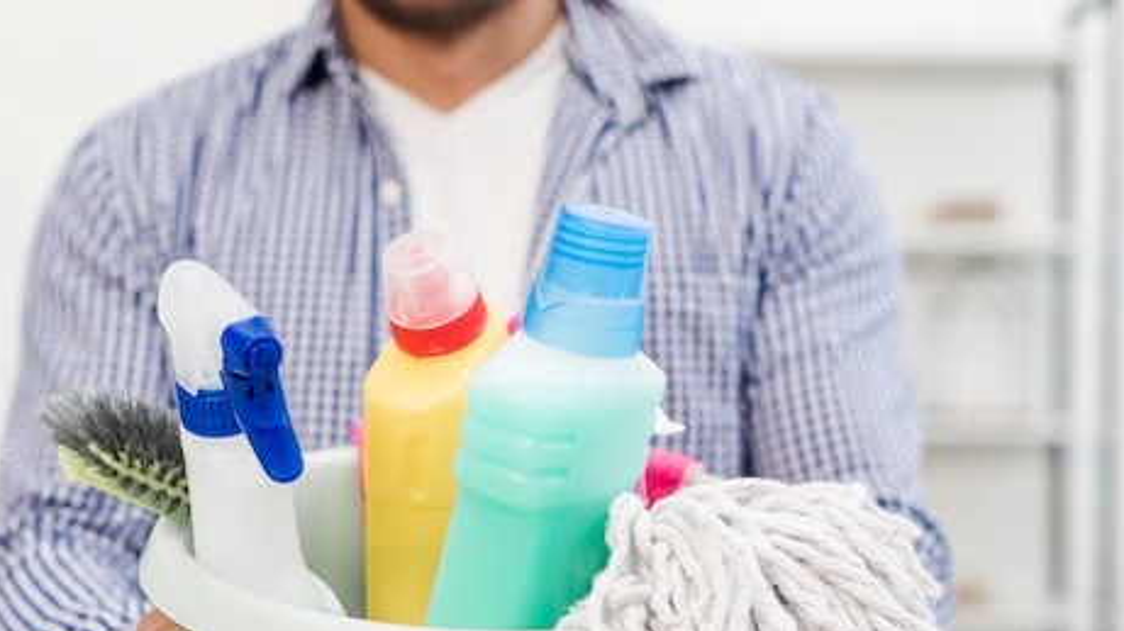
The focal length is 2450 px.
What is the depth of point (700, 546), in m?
1.133
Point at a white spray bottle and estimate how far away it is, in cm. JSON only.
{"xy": [237, 439], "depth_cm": 119.4}
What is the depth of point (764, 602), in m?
1.113
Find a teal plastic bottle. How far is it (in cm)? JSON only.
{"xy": [554, 434], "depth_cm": 114.8}
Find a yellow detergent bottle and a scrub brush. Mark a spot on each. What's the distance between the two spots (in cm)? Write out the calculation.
Yellow detergent bottle: pixel (415, 415), depth ≈ 122.8 cm
Scrub brush: pixel (120, 449), depth ≈ 121.7 cm
Difference across the image ≈ 14.7 cm
Depth difference = 122.8 − 121.7 = 1.1 cm
Straight-line distance = √(difference across the image² + depth difference²) = √(14.7² + 1.1²) = 14.7 cm
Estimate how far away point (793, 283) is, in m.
1.797
